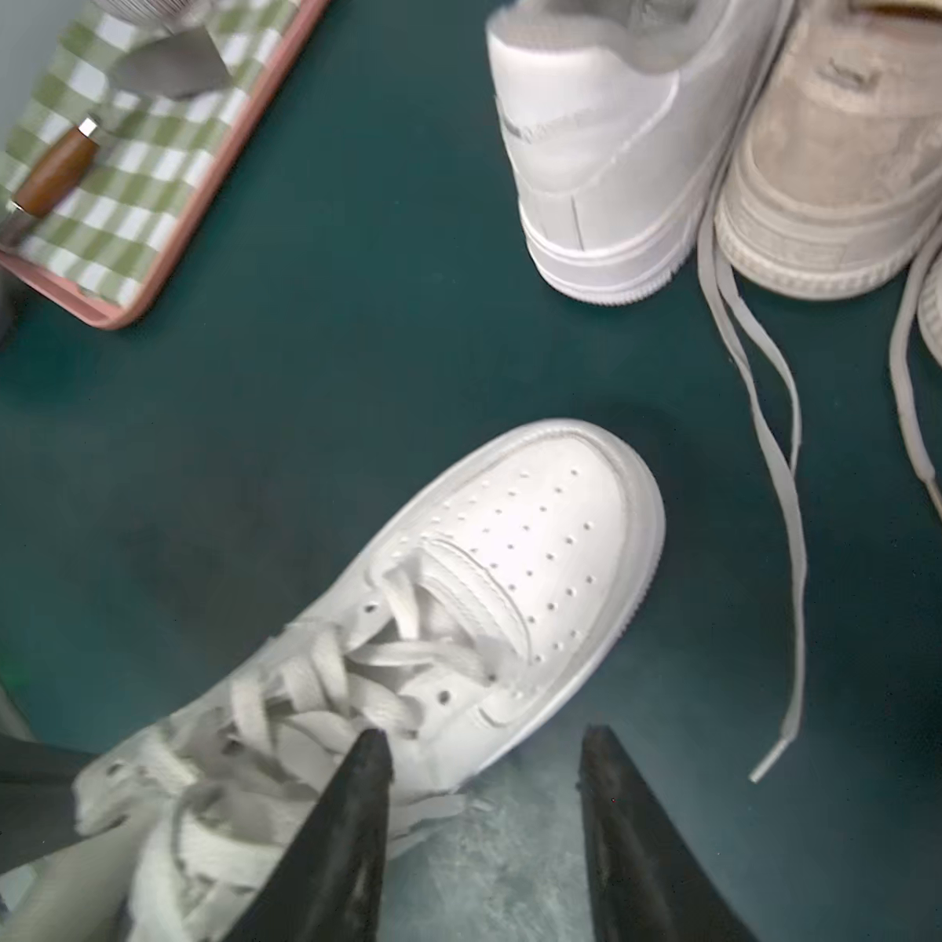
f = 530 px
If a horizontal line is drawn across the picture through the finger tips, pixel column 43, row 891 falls below it.
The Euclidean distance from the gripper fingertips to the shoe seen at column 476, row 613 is 7 centimetres.
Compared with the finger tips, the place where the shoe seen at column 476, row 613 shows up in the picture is higher.
